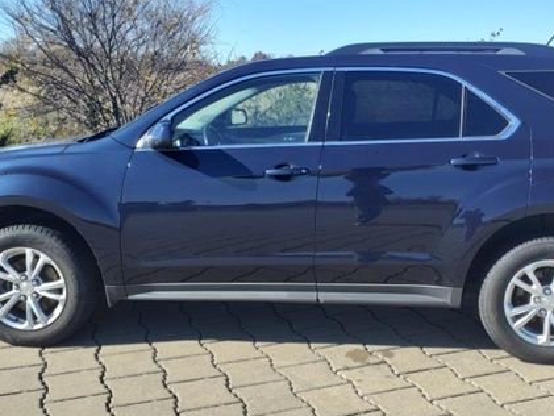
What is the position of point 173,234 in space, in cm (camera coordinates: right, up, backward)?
(-59, -15, -403)

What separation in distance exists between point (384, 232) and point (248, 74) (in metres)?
1.25

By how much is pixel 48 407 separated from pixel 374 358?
1769mm

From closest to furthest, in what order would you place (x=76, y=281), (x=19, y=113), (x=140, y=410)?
(x=140, y=410)
(x=76, y=281)
(x=19, y=113)

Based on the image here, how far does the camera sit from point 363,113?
3986 millimetres

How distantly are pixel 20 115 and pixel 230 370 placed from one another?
10.9 m

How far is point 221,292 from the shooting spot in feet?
13.4

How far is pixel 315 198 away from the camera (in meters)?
3.90

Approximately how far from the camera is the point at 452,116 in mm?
3911

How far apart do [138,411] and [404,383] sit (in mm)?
1371

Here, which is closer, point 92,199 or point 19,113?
point 92,199

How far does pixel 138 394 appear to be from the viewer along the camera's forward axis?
12.0ft

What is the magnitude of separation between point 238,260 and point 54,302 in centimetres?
116

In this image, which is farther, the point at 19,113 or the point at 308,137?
the point at 19,113

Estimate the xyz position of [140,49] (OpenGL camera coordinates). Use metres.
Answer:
(-2.35, 2.74, -12.03)

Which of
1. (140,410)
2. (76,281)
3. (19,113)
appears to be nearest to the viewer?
(140,410)

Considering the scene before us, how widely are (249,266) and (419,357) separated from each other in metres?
1.13

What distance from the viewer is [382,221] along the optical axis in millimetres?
3859

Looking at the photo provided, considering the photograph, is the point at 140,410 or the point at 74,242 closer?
the point at 140,410

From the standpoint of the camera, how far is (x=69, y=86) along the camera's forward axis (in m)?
12.1

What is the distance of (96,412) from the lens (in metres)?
3.45

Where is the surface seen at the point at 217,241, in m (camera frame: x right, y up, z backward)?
(-0.34, -0.19, -4.01)

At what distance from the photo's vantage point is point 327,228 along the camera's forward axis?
3910 mm
